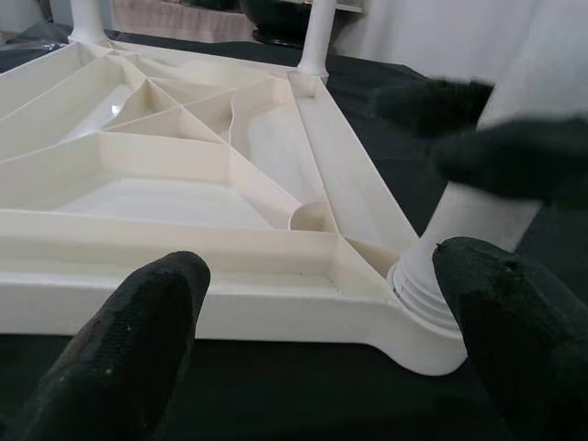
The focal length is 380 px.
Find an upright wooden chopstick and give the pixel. I don't see the upright wooden chopstick anywhere in the frame.
How far is the corner socket at column 423, row 299 away from the surface at column 476, row 213, in millimetres? Straight line: 47 mm.
